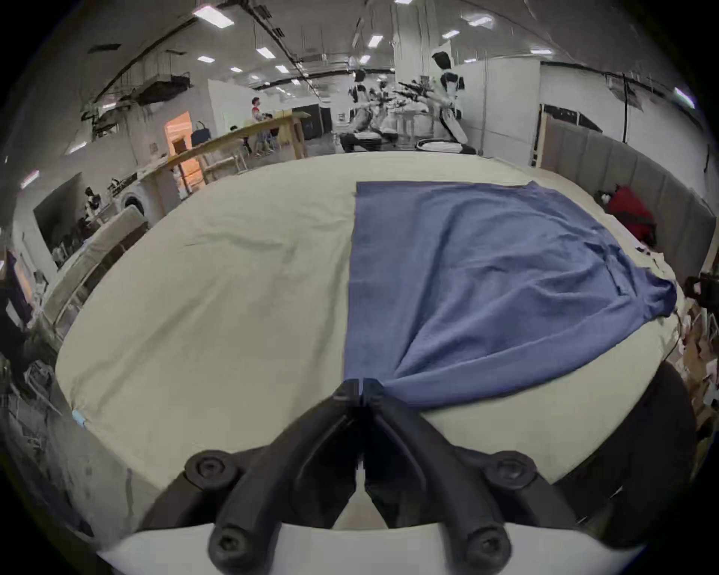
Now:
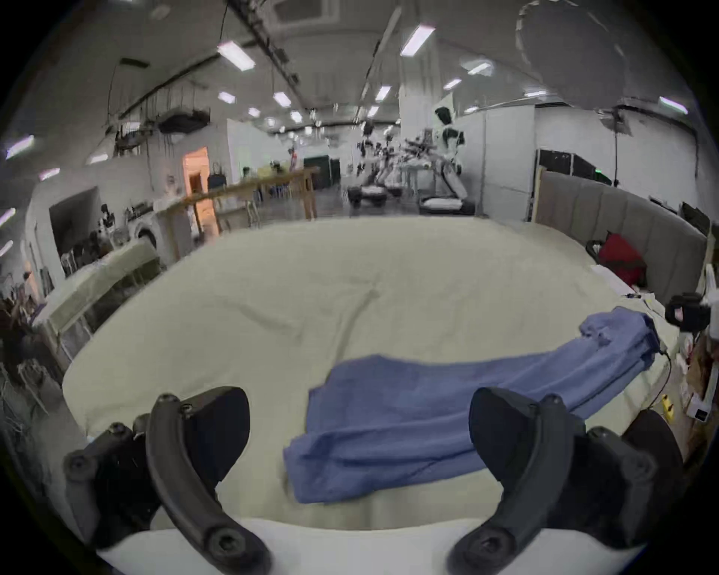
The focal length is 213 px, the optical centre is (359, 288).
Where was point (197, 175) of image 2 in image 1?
[180, 140]
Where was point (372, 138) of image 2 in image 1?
[364, 83]
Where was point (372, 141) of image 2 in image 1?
[365, 86]
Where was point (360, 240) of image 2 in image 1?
[359, 167]
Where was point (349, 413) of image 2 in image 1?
[364, 331]
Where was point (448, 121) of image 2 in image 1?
[447, 67]
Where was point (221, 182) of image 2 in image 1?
[206, 137]
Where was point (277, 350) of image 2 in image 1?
[266, 268]
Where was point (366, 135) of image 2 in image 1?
[358, 81]
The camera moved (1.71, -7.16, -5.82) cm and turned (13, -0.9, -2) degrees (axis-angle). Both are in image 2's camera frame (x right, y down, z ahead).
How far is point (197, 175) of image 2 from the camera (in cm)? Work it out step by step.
Same point in image 1: (180, 140)
Lens distortion: too large to triangulate
Estimated depth: about 515.6 cm
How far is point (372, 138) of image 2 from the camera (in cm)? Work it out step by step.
Same point in image 1: (364, 83)
Lens distortion: too large to triangulate
Estimated depth: about 314.2 cm
